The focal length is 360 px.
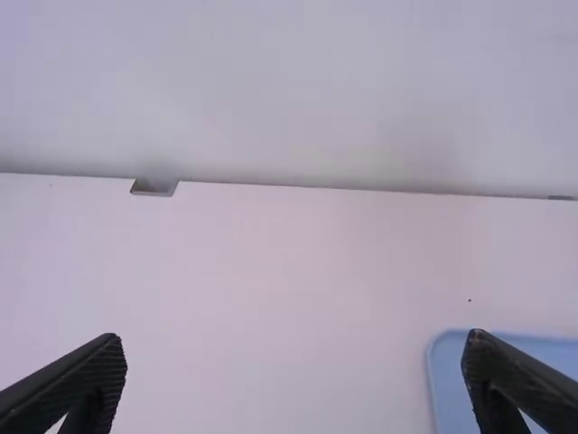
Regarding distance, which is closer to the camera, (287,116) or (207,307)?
(207,307)

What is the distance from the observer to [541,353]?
346mm

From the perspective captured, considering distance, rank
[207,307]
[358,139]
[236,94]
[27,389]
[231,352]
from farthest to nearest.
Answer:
[358,139], [236,94], [207,307], [231,352], [27,389]

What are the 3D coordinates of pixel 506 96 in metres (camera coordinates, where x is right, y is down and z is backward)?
(0.246, -0.142, -0.399)

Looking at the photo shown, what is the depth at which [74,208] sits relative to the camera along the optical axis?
0.49 meters

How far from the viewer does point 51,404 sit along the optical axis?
0.07 meters

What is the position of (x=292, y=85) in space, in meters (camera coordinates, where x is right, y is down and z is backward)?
(0.002, -0.159, -0.414)

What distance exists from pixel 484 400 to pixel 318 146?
0.42 m

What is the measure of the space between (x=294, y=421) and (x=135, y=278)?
0.777ft

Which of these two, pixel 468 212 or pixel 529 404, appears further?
pixel 468 212

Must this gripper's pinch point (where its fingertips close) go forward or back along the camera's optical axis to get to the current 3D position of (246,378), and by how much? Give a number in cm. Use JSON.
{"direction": "forward", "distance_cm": 24.5}

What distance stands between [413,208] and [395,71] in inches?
7.01

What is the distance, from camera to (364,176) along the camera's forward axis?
1.672ft

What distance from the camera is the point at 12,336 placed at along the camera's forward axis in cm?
37.0

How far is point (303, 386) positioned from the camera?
0.33 m

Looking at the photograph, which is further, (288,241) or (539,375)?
(288,241)

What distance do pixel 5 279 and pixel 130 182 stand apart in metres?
0.19

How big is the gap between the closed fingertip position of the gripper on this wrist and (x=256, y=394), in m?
0.27

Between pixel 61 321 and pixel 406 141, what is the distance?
0.46 meters

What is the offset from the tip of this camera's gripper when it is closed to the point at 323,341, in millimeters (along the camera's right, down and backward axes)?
(34, 88, -267)

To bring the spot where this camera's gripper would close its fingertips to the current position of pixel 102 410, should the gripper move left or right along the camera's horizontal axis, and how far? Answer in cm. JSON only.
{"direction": "left", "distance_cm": 4.6}

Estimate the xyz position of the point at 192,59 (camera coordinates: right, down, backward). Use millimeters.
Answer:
(-111, -184, -400)

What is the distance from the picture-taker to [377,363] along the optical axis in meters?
0.35

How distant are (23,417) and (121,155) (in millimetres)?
519

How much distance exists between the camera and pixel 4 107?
0.47 m

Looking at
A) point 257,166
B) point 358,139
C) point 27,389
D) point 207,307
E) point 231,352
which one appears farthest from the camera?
point 257,166

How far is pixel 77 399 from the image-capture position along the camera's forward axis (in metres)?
0.07
